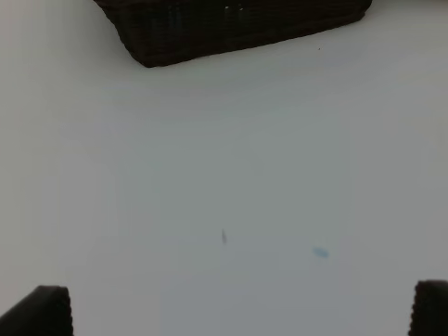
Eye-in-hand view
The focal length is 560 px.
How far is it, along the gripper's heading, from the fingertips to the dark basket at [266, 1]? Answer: Around 0.393 m.
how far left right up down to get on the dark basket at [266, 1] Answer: Right by 0.034 m and up by 0.016 m.
